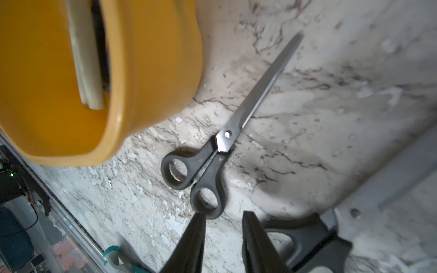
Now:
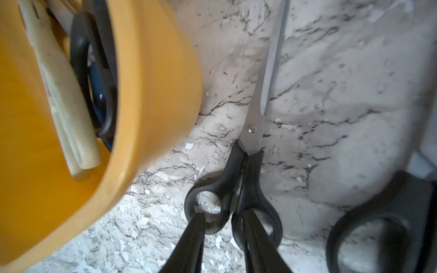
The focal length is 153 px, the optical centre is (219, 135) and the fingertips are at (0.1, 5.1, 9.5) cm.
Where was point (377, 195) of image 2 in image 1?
[295, 219]
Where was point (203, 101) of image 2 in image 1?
[199, 89]
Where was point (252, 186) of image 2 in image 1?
[213, 173]
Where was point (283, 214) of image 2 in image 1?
[229, 199]
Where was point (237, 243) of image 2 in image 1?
[190, 202]
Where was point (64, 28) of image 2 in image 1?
out of view
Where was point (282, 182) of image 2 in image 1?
[237, 179]
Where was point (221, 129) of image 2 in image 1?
[206, 119]
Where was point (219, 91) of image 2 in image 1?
[215, 88]
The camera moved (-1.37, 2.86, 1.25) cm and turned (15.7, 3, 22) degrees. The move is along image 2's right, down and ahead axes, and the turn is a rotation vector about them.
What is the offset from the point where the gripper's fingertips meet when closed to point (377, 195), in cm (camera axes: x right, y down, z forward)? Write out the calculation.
In image 1: (295, 219)
Lens distortion: small, but non-square pixels can throw off triangulation
Depth ≈ 7.8 cm
Right of the camera ≈ 8.1 cm
Down from the camera ≈ 2.9 cm
Offset = (right, down, depth) − fingertips = (8.1, 2.9, 7.8) − (0.1, 5.1, 9.5) = (8.0, -2.2, -1.7) cm
Between the fingers? no
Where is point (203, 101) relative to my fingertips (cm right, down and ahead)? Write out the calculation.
In image 1: (199, 89)
Lens distortion: small
Without the rotation = (199, 89) rotated by (-15.7, -3, -22) degrees = (184, 143)
Shift in y = 143 − 101 = 42 px
Pixels from centre = 143 − 135 = 8 px
Depth = (focal length × move down − pixels from centre × move ahead) / shift = (153 × 2.86 − 8 × 1.25) / 42 = (437.58 − 10) / 42 = 427.58 / 42 = 10.2 cm
Right of the camera ≈ -1.1 cm
Down from the camera ≈ -2.1 cm
Offset = (right, down, depth) − fingertips = (-1.1, -2.1, 10.2) − (0.1, 5.1, 9.5) = (-1.2, -7.2, 0.7) cm
Between the fingers? no
